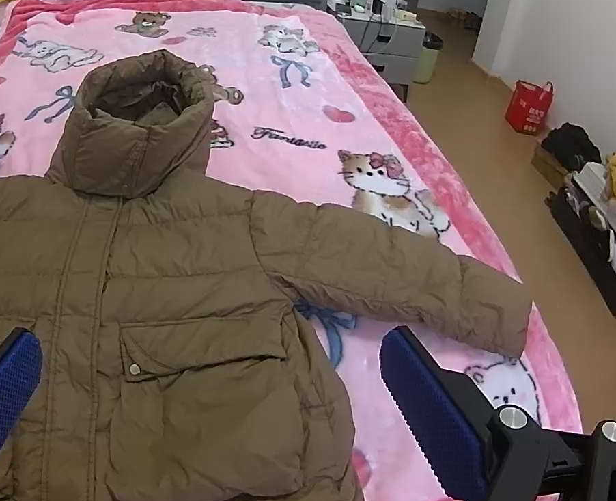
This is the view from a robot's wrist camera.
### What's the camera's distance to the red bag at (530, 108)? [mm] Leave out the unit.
2053

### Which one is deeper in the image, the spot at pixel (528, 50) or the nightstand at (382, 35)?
spot at pixel (528, 50)

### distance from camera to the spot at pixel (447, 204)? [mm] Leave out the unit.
820

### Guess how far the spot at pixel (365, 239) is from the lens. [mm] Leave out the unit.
603

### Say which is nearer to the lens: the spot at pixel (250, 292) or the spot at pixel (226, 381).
spot at pixel (226, 381)

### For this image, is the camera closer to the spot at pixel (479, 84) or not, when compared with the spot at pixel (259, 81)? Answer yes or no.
no

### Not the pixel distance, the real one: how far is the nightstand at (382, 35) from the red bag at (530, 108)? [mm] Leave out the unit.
970

